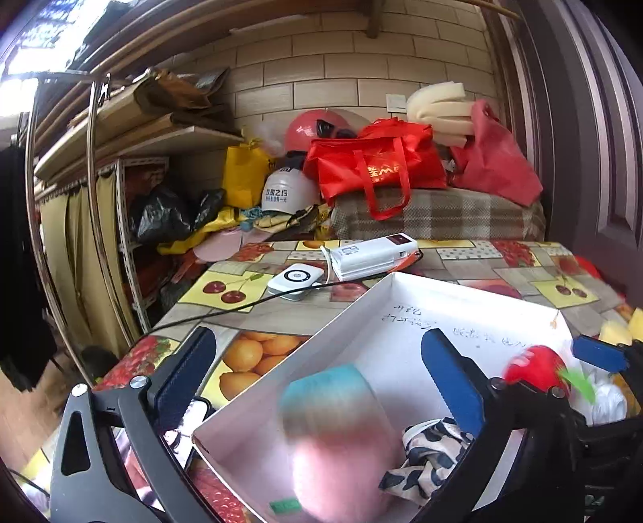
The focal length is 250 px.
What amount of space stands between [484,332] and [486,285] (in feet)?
0.48

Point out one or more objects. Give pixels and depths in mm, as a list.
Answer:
- power bank (373,251): 400 mm
- white box (364,300): 267 mm

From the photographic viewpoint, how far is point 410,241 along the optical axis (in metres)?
0.40

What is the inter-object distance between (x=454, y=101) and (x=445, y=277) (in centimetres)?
59.9

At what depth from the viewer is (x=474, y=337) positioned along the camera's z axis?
234 mm

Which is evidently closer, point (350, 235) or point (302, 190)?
point (350, 235)

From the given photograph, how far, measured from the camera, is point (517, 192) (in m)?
0.53

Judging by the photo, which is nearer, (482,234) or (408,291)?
(408,291)

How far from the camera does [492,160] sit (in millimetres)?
553

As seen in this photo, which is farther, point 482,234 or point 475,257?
point 482,234

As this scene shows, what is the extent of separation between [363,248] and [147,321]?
0.90 metres

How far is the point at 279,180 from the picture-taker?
2.600 feet

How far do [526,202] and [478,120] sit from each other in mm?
284

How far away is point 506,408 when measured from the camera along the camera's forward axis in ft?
0.16

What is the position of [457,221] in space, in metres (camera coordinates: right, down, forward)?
(0.411, -0.122, 0.638)

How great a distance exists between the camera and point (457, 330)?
0.25 m

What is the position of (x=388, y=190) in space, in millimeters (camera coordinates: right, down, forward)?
(194, -198, 637)

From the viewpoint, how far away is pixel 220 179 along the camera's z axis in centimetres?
96.9
